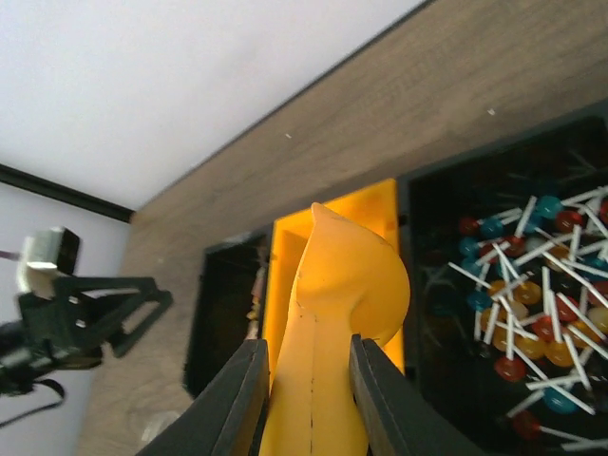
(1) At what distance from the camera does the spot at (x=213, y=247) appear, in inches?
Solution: The distance from the camera to the spot at (x=213, y=247) is 15.6 in.
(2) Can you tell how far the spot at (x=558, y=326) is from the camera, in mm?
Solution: Along the camera's viewing axis, the spot at (x=558, y=326) is 204 mm out.
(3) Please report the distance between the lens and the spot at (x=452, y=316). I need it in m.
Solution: From the viewpoint of this photo, the spot at (x=452, y=316) is 0.238 m away.
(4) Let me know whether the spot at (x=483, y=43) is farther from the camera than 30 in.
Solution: No
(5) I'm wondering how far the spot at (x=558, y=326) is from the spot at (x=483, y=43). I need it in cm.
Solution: In the real scene, the spot at (x=483, y=43) and the spot at (x=558, y=326) are separated by 25.3 cm, point to point.
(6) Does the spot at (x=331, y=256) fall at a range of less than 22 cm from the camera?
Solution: Yes
